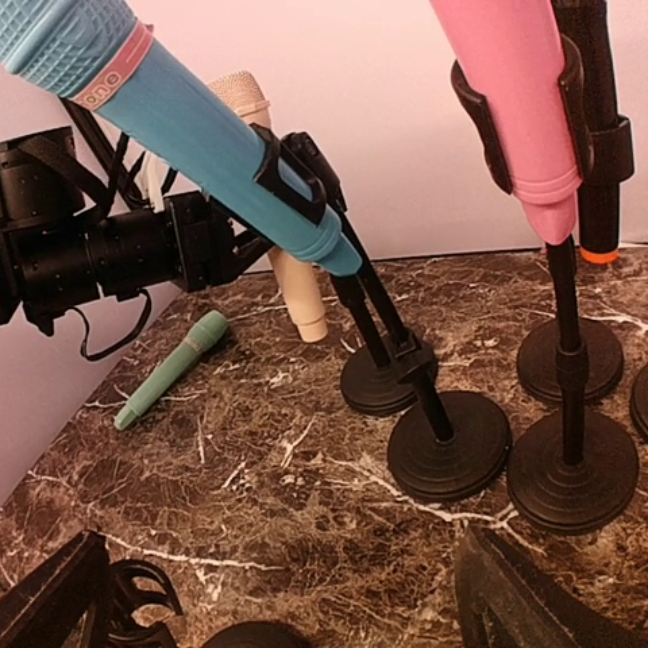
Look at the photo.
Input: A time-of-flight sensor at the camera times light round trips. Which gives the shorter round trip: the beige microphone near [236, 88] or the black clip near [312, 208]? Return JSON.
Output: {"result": "the black clip"}
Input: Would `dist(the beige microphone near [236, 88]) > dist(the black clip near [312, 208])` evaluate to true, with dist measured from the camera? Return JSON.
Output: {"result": "yes"}
